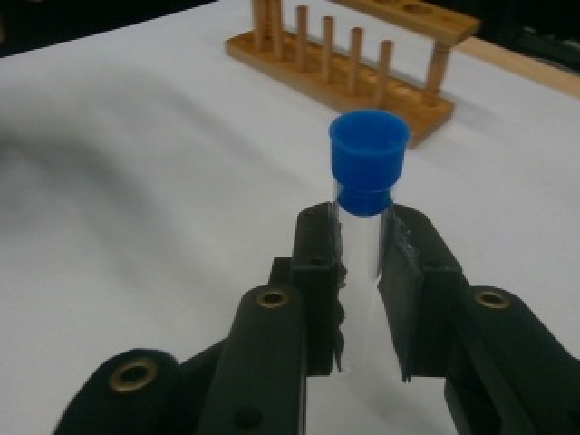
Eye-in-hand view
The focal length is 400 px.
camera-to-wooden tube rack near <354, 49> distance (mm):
314
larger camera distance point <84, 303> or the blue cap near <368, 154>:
point <84, 303>
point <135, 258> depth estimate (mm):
250
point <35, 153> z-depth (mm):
324
